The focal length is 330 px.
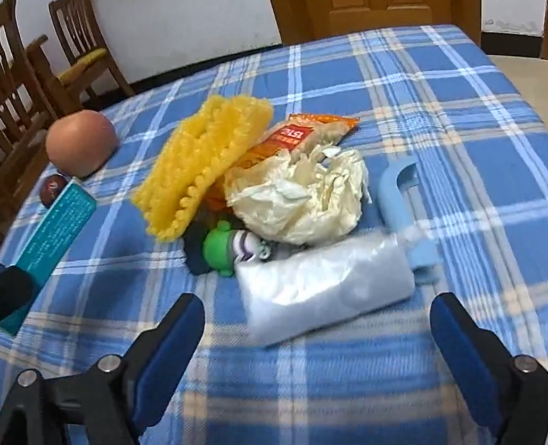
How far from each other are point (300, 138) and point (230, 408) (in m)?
0.152

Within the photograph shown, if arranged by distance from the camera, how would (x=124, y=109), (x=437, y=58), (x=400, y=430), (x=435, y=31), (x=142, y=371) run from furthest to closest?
(x=124, y=109) → (x=435, y=31) → (x=437, y=58) → (x=400, y=430) → (x=142, y=371)

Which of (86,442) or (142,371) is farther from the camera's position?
(86,442)

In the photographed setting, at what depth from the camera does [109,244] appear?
224 millimetres

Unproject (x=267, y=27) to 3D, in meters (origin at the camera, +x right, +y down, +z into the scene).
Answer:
(-0.057, -0.960, 1.415)

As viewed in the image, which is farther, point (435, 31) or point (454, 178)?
point (435, 31)

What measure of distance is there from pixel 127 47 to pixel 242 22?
0.738m

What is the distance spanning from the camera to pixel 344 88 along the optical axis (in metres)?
0.252

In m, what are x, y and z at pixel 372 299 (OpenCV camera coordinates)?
(0.039, 0.032, 0.126)

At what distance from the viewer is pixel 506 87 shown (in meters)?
0.195

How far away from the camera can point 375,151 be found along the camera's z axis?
0.196 metres

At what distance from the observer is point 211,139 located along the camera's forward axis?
0.448 feet

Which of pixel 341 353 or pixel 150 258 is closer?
pixel 341 353

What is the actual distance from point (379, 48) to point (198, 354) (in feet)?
1.006

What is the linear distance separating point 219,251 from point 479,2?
1600 millimetres

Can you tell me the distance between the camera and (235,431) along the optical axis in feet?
0.401

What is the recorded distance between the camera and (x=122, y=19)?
1.446m

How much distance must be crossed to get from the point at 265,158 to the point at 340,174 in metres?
0.039

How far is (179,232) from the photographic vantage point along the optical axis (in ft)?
0.484

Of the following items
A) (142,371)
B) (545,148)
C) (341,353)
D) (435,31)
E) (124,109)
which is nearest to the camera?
(142,371)

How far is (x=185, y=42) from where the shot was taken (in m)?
1.553

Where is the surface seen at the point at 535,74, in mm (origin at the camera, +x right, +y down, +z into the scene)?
(1167, -676, 1015)

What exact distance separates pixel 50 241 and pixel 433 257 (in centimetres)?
17.8
